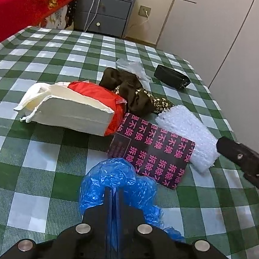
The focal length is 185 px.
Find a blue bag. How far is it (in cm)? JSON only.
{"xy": [118, 184], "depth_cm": 12.3}
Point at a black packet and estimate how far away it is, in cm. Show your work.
Position in the image: (152, 153)
Opposite edges: (113, 134), (186, 167)
Size in the image = √((186 - 113)² + (167 - 134)²) = 80 px
Real size ≈ 7.7 cm
Depth = focal length · real size / size in the image = 185 · 7.7 / 80 = 17.8 cm
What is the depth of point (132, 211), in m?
0.095
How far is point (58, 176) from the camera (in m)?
0.158
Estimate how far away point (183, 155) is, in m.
0.169
